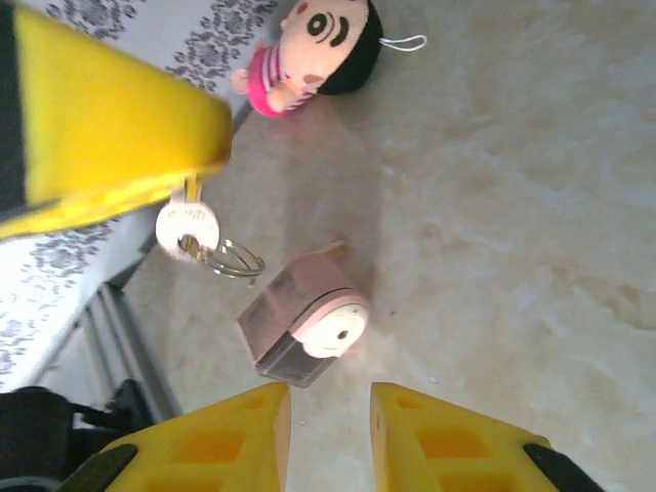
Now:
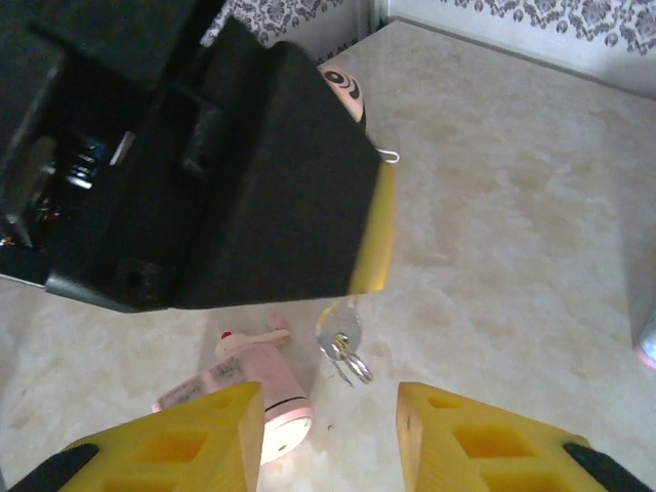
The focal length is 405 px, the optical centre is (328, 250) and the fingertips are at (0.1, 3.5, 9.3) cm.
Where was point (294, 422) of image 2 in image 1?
[341, 309]
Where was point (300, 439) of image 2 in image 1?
[362, 327]
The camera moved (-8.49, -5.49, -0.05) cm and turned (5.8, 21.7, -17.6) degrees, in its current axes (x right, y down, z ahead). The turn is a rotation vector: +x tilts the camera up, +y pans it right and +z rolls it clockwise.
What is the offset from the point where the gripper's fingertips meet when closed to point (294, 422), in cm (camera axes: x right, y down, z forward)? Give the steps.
Match in image 1: (341, 309)
Lens distortion: small
Without the rotation = (341, 309) rotated by (-5.8, -21.7, 17.6) degrees = (155, 334)
Disparity in x = 155 - 294 = -139 px
Pixels from centre = 155 - 328 = -173 px
Depth = (focal length * move right - pixels from centre * move ahead) / disparity = (405 * (-8.49) - (-173) * (-0.05)) / (-139) = (-3438.45 - 8.65) / (-139) = -3447.1 / (-139) = 24.8 cm
Right of the camera = (x - centre x) * depth / focal length = (294 - 328) * 24.8 / 405 = -2.1 cm
Down from the camera = (y - centre y) * depth / focal length = (422 - 250) * 24.8 / 405 = 10.5 cm
Offset = (right, down, depth) - fingertips = (-2.1, 10.5, 24.8) - (0.1, 3.5, 9.3) = (-2.2, 7.0, 15.5) cm
Between the fingers? no
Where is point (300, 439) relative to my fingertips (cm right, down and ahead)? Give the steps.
Match in image 1: (362, 327)
Lens distortion: small
Without the rotation = (362, 327) rotated by (-5.8, -21.7, 17.6) degrees = (172, 358)
Disparity in x = 172 - 300 = -128 px
Pixels from centre = 172 - 328 = -156 px
Depth = (focal length * move right - pixels from centre * move ahead) / disparity = (405 * (-8.49) - (-156) * (-0.05)) / (-128) = (-3438.45 - 7.8) / (-128) = -3446.25 / (-128) = 26.9 cm
Right of the camera = (x - centre x) * depth / focal length = (300 - 328) * 26.9 / 405 = -1.9 cm
Down from the camera = (y - centre y) * depth / focal length = (439 - 250) * 26.9 / 405 = 12.6 cm
Offset = (right, down, depth) - fingertips = (-1.9, 12.6, 26.9) - (0.1, 3.5, 9.3) = (-2.0, 9.1, 17.6) cm
Between the fingers? no
